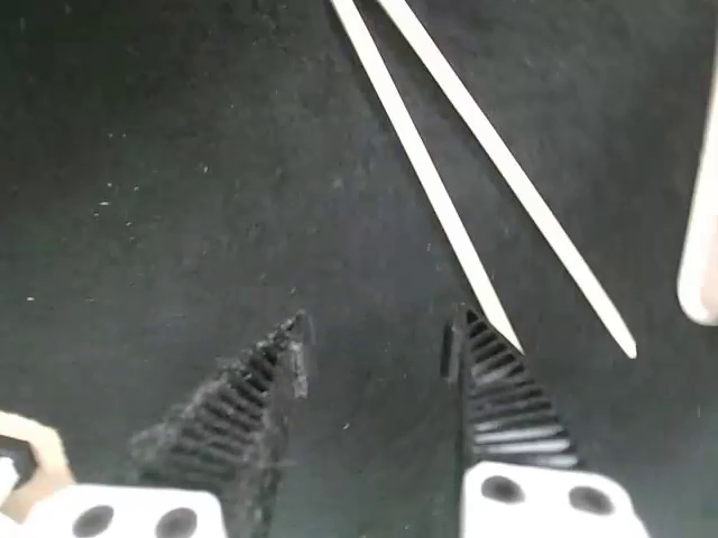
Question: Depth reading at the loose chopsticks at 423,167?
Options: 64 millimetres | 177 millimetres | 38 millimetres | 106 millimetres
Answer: 177 millimetres

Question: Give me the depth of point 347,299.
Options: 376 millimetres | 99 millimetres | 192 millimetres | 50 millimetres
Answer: 192 millimetres

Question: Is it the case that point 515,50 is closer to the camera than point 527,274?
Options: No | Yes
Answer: Yes

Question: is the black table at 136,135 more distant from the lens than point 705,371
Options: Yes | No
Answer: No

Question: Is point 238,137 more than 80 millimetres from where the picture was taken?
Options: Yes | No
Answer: Yes

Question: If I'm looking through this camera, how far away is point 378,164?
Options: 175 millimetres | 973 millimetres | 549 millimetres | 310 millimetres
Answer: 175 millimetres

